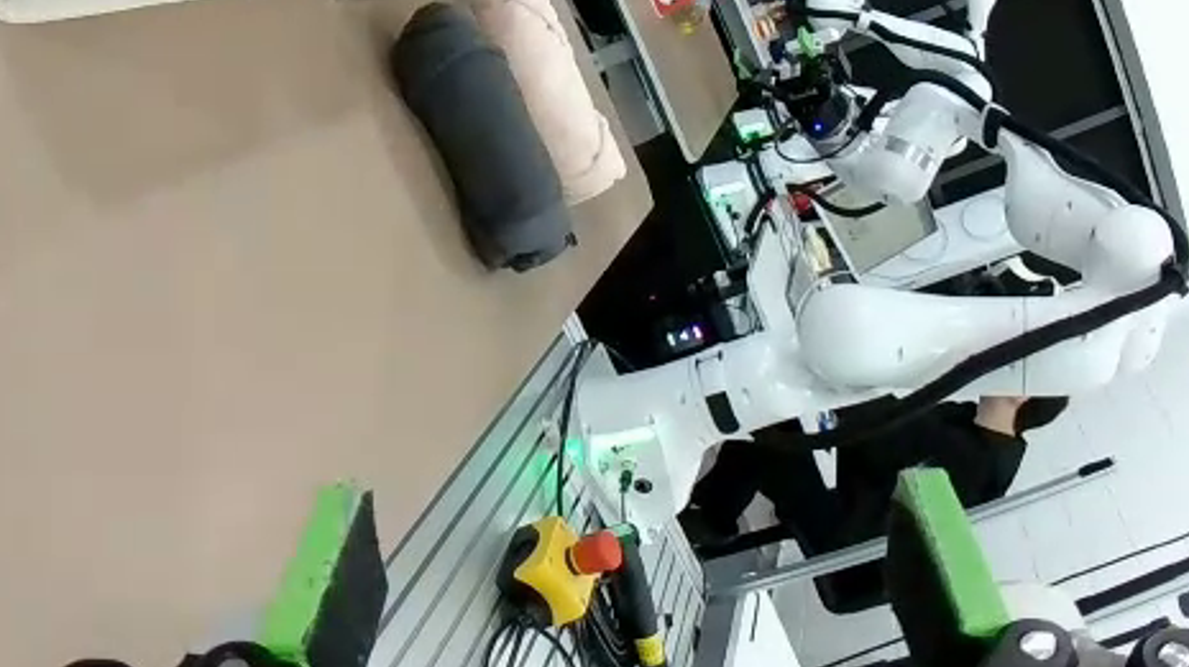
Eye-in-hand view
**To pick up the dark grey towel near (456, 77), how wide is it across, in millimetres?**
Roughly 71 millimetres.

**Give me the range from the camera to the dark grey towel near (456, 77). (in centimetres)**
I'd estimate 65.7 centimetres.

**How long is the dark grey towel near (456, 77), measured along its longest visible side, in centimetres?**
21.2 centimetres or so.

